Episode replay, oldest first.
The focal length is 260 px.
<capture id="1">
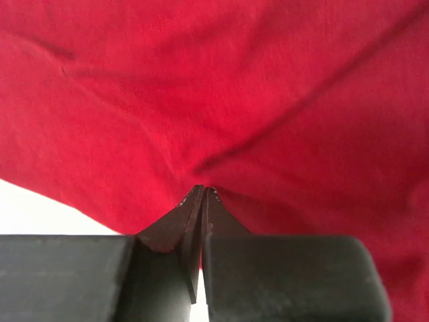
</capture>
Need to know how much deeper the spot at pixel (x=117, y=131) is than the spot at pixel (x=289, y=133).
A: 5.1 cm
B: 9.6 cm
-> A
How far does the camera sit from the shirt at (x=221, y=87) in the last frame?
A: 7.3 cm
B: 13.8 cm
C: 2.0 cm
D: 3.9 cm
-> B
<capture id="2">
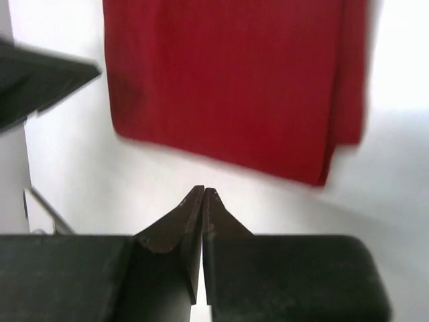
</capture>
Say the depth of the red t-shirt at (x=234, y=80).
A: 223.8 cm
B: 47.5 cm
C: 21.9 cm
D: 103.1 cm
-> C
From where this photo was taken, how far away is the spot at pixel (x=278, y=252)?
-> 3.4 cm.
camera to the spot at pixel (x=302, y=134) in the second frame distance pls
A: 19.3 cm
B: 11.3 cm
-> A
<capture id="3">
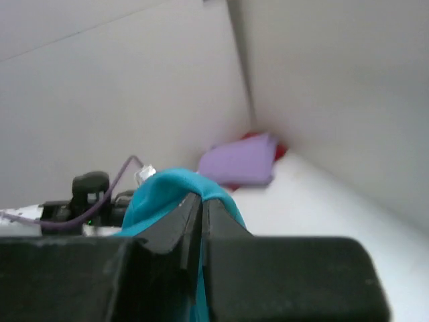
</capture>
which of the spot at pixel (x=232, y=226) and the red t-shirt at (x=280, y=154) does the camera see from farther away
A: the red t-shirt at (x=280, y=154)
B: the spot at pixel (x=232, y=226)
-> A
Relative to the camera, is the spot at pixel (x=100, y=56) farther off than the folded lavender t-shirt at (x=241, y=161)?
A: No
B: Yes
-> A
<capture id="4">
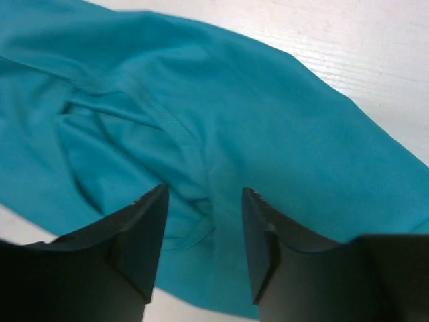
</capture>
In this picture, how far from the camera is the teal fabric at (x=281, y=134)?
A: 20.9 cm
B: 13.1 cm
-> A
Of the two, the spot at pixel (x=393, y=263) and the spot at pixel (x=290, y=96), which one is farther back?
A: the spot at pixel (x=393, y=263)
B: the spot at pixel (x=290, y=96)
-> B
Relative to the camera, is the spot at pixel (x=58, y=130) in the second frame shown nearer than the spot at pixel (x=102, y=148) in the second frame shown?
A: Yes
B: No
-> B
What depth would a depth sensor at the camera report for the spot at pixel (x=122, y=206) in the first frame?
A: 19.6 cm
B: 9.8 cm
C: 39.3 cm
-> A
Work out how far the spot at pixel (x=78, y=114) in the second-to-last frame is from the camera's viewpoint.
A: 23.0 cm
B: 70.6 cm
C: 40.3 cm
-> B
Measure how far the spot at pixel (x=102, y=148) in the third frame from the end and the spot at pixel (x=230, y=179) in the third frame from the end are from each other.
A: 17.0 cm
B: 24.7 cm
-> B
